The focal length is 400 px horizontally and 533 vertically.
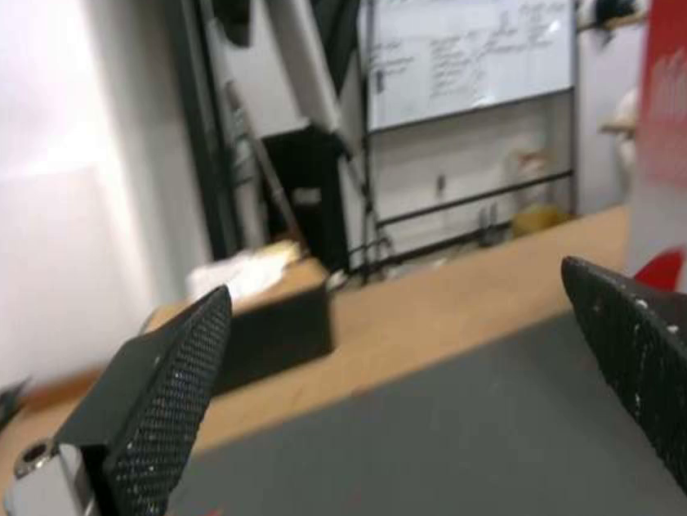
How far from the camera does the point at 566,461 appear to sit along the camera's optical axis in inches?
12.65

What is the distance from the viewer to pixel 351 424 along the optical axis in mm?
409

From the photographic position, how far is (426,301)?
601 millimetres

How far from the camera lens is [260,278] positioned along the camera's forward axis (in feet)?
1.686

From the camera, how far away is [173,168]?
2.661 ft

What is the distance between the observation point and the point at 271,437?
0.419 metres

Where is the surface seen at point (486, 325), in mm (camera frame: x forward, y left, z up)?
(514, -187, -67)

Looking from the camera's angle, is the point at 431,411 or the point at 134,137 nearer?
the point at 431,411

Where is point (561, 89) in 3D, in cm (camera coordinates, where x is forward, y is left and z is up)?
(253.4, -143.7, 83.2)

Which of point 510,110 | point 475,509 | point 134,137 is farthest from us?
point 510,110

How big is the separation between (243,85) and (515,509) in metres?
2.321

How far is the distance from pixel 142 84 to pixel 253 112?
169.9 centimetres

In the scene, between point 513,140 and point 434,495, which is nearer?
point 434,495

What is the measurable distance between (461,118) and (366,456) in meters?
2.563

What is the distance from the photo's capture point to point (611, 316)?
9.3 cm

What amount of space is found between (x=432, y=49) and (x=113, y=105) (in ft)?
6.917

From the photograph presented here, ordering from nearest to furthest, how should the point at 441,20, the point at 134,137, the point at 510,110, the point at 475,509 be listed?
the point at 475,509 → the point at 134,137 → the point at 441,20 → the point at 510,110

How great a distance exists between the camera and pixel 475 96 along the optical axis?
2441 mm

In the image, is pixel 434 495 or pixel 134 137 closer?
pixel 434 495

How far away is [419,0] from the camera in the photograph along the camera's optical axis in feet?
7.418

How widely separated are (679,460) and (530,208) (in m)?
3.080

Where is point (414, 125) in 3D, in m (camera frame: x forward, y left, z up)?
(2.457, -0.445, 0.619)

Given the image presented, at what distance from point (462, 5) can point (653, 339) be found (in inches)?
101.71
